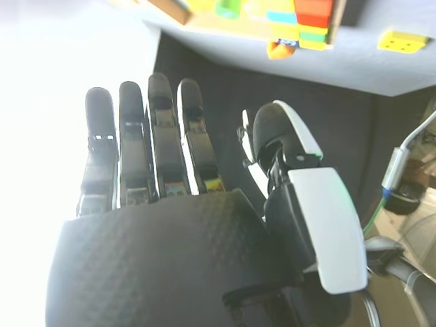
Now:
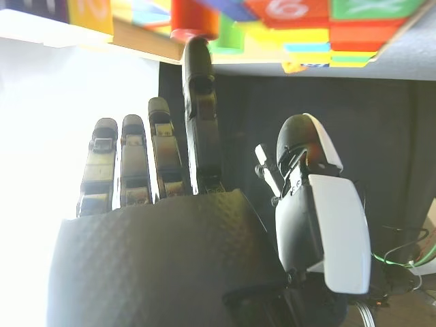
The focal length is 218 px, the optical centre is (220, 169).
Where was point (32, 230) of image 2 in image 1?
[15, 160]
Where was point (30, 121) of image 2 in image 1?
[34, 56]
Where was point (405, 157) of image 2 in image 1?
[360, 163]
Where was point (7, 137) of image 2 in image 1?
[10, 65]
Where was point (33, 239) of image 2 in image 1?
[14, 169]
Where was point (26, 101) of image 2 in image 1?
[34, 36]
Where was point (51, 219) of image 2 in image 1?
[35, 154]
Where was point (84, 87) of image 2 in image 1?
[89, 37]
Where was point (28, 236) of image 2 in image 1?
[10, 165]
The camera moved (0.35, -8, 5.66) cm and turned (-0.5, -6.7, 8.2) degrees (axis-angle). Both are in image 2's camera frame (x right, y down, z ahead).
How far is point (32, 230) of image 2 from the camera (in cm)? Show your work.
Match in image 1: (15, 160)
Lens distortion: too large to triangulate
Depth by eye ~ 38.3 cm
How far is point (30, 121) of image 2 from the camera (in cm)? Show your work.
Match in image 1: (34, 56)
Lens distortion: too large to triangulate
Depth by eye ~ 34.9 cm
